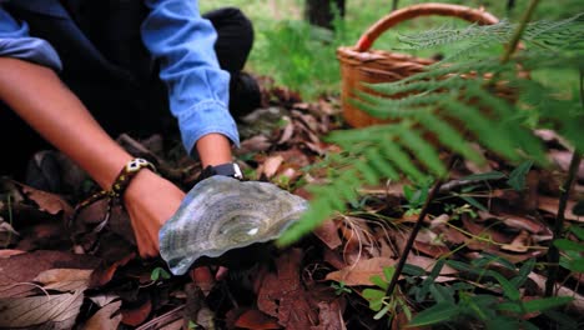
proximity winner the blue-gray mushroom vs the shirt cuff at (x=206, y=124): The blue-gray mushroom.
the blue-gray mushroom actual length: 14.5 cm.
